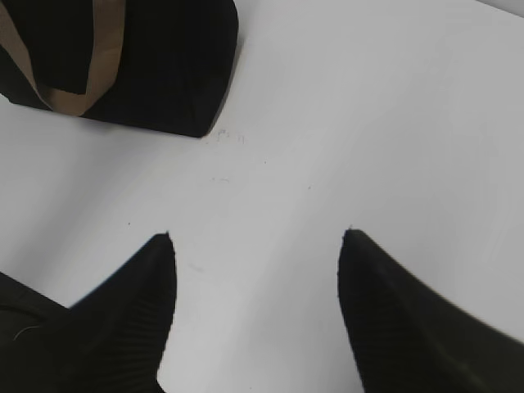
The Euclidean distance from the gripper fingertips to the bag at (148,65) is 317 mm.
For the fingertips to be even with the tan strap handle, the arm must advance 281 mm.
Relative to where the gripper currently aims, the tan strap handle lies 124 mm left and 62 mm up.
